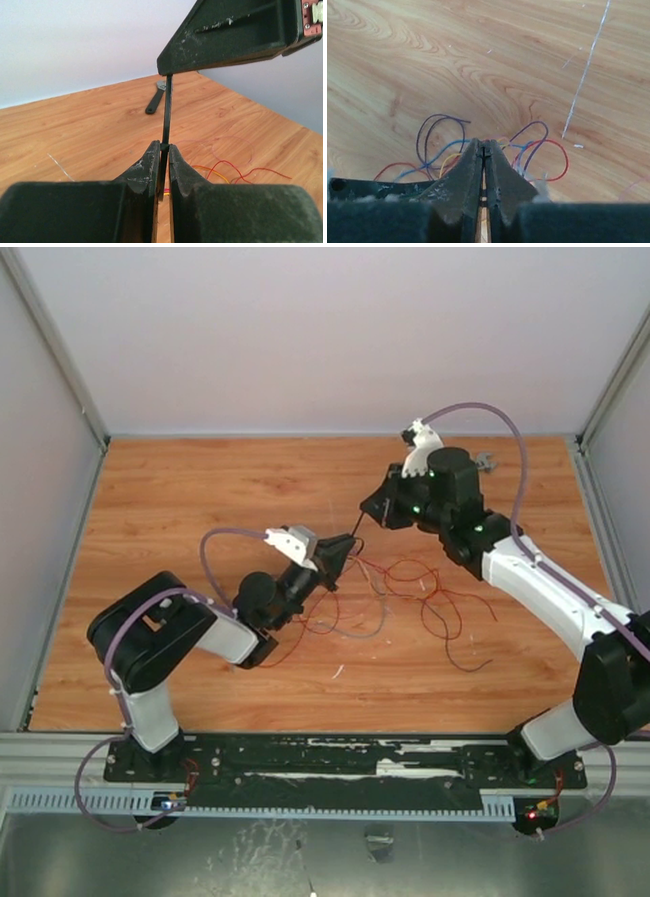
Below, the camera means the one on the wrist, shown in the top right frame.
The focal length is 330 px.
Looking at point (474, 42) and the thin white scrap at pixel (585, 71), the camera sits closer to the thin white scrap at pixel (585, 71).
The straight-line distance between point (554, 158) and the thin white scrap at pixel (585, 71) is 100 millimetres.
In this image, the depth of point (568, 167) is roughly 348 millimetres.
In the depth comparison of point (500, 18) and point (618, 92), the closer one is point (618, 92).
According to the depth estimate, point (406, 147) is 449 millimetres from the camera.
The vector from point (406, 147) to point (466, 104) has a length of 104 millimetres.
